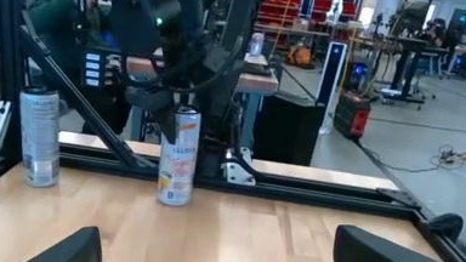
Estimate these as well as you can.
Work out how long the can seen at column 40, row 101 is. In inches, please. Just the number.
6.2
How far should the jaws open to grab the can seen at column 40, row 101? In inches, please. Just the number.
2.2
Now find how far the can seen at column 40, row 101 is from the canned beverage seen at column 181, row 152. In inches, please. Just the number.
8.8
